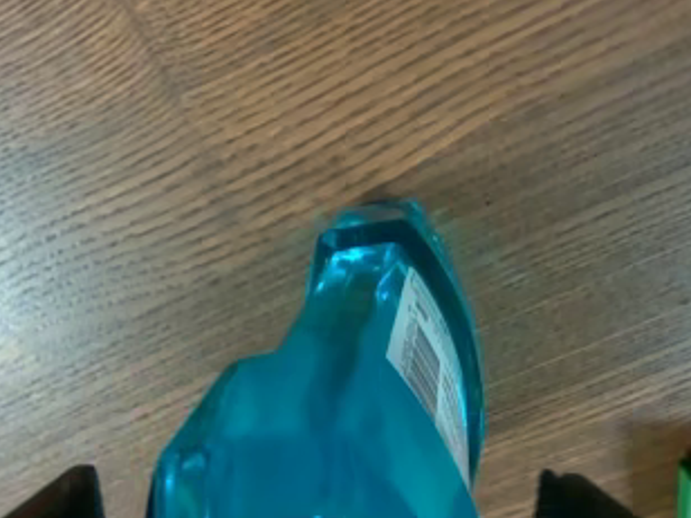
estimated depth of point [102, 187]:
19.8 cm
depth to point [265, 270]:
20.0 cm
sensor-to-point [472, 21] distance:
18.2 cm
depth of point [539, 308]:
19.9 cm
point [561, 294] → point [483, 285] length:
2.1 cm
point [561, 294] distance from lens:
19.7 cm
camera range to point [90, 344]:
20.8 cm
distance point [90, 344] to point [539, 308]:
12.6 cm
